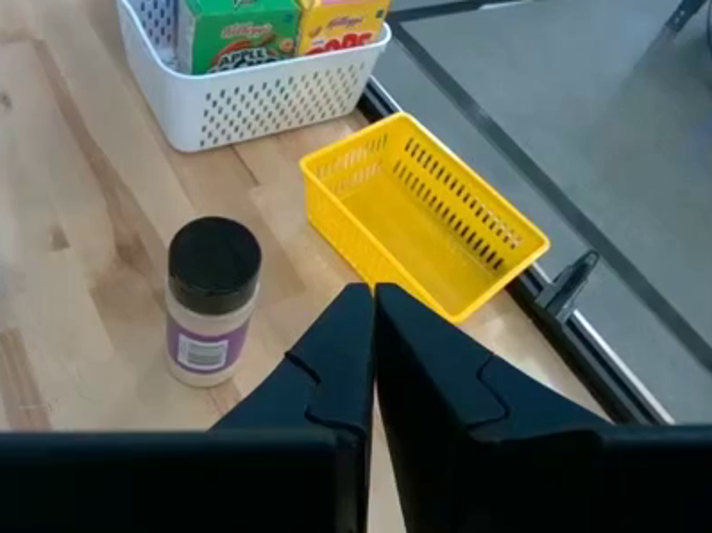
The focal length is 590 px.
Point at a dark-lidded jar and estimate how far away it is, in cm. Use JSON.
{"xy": [215, 251], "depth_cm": 28.1}
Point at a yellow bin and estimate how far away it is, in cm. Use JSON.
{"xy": [430, 235], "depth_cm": 45.5}
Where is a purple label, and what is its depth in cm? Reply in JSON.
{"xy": [203, 353], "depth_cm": 31.8}
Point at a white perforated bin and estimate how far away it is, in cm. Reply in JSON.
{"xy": [228, 108], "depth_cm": 42.5}
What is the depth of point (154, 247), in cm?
40.1
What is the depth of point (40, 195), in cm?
40.7
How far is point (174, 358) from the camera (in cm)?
33.5
